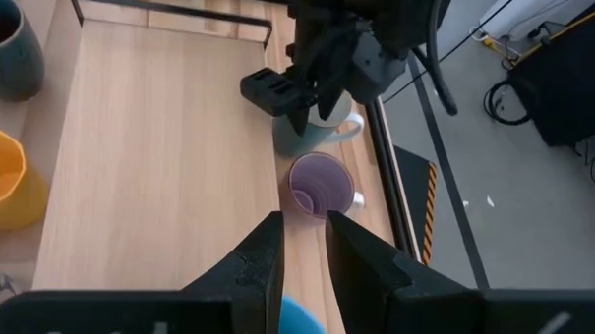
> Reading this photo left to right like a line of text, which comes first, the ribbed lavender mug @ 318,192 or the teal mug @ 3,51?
the teal mug
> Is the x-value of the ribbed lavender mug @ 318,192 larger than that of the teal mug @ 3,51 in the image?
yes
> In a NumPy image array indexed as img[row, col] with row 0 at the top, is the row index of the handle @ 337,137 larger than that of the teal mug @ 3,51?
yes
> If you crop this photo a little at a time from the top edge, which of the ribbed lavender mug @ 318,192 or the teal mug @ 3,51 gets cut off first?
the teal mug
